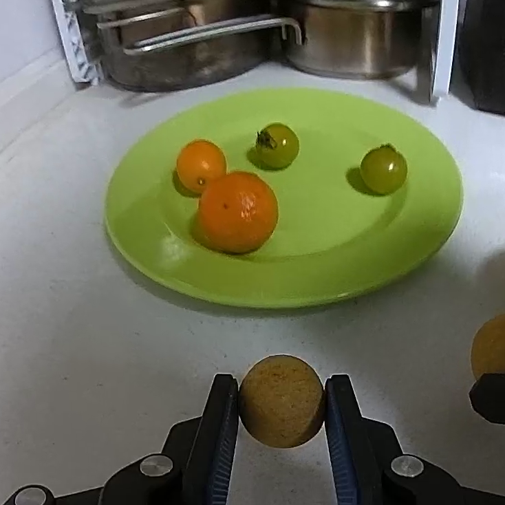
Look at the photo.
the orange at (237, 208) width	40 millimetres
